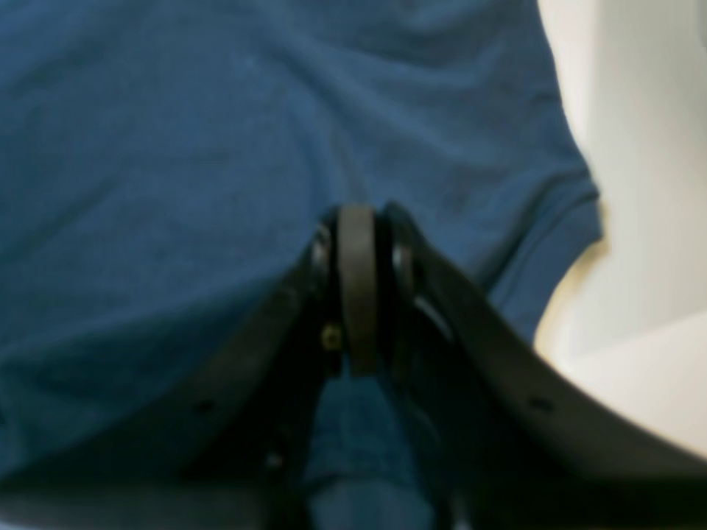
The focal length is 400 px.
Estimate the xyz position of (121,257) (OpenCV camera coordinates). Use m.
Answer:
(-0.108, -0.004, 0.196)

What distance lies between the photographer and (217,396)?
60 mm

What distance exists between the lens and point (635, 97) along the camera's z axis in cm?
22.1

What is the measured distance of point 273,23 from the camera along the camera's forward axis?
0.22 meters

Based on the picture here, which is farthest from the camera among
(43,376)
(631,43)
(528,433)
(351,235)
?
(631,43)

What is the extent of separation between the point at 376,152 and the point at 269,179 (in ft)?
0.19

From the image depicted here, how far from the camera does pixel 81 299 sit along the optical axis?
0.19 meters

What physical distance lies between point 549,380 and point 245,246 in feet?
0.53

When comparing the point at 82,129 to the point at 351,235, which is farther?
the point at 82,129

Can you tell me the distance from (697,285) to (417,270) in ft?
0.65

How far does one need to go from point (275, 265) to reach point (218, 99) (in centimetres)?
9.3

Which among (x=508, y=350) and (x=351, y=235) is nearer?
(x=508, y=350)

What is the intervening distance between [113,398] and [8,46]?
19.1 centimetres

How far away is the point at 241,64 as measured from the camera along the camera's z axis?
0.22 metres

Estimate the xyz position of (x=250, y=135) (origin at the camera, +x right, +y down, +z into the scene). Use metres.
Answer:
(-0.053, -0.067, 0.210)

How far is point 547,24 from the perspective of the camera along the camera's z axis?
0.23 meters

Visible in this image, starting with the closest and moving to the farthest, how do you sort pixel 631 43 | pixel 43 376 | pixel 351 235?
pixel 351 235 < pixel 43 376 < pixel 631 43

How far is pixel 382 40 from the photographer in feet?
0.73

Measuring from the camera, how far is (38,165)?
20.4cm

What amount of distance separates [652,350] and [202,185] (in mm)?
237

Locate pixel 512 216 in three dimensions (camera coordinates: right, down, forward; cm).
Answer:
(8.0, -2.4, 20.0)

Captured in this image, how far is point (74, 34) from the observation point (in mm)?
218

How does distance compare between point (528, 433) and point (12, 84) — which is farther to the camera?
point (12, 84)
